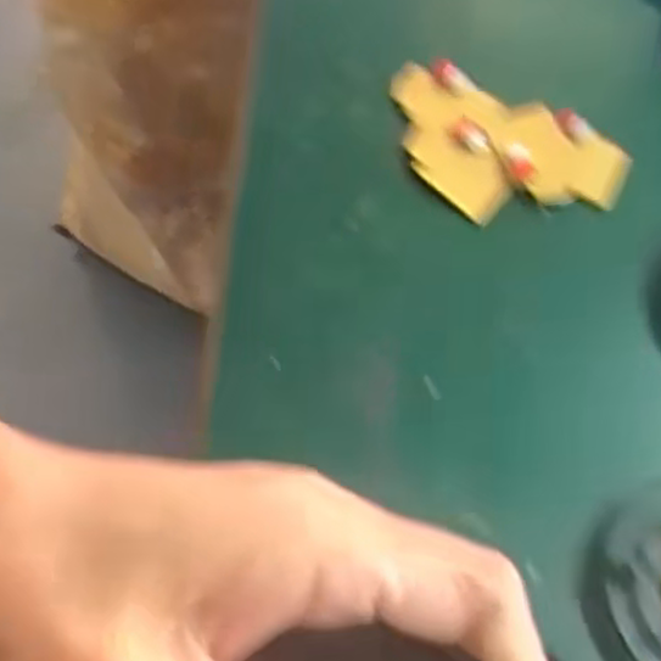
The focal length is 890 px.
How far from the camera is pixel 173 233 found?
0.787 meters

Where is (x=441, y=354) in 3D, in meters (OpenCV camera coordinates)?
(0.038, 0.008, 0.303)

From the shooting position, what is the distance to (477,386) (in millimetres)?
315

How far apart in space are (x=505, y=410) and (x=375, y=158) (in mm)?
105

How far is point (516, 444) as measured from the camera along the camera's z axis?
328 millimetres

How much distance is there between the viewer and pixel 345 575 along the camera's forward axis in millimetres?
162

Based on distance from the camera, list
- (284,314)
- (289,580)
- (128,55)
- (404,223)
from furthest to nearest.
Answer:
1. (128,55)
2. (404,223)
3. (284,314)
4. (289,580)

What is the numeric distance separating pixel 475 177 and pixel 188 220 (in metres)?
0.473

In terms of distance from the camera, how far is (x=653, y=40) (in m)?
0.405

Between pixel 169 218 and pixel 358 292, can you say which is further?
pixel 169 218

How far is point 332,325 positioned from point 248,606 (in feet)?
0.465

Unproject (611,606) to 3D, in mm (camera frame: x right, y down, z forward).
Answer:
(84, 83, 264)

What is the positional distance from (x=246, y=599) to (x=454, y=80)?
0.240 m

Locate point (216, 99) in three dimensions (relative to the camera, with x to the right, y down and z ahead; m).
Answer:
(-0.076, -0.155, 0.607)

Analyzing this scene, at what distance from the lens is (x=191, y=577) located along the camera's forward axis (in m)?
0.158

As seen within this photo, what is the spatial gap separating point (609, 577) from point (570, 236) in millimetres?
123

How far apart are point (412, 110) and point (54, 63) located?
281 millimetres

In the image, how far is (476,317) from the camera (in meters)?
0.305

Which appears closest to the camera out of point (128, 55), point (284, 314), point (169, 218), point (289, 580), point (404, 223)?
point (289, 580)

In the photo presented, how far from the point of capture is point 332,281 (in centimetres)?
29.9

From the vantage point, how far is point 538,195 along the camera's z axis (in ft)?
1.082

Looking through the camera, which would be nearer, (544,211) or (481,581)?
(481,581)
